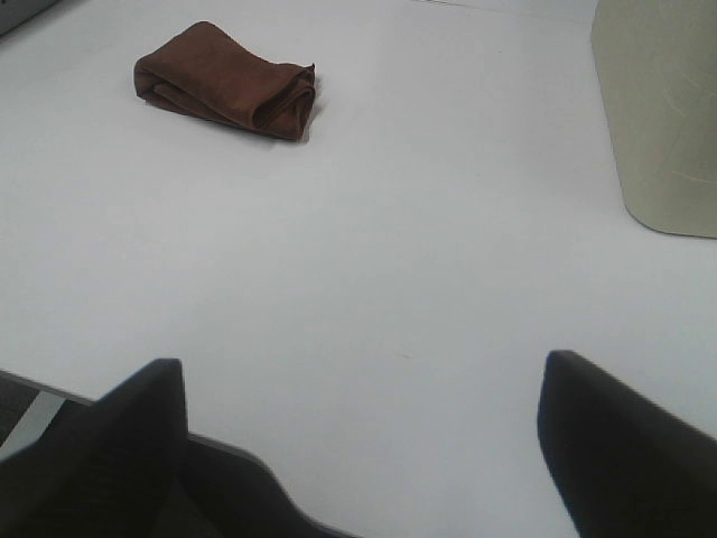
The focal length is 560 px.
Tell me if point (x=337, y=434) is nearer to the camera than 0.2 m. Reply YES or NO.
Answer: NO
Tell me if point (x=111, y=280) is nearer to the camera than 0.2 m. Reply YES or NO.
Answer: NO
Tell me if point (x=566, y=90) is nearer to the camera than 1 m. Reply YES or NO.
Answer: YES
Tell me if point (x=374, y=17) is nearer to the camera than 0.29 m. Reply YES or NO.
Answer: NO
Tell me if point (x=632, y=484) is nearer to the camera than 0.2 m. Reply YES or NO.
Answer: YES
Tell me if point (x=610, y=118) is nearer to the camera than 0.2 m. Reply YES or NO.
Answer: NO
